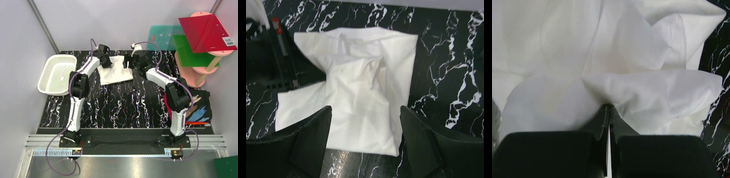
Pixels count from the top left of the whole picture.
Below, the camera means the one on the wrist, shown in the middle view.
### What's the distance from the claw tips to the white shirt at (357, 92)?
9.8 centimetres.

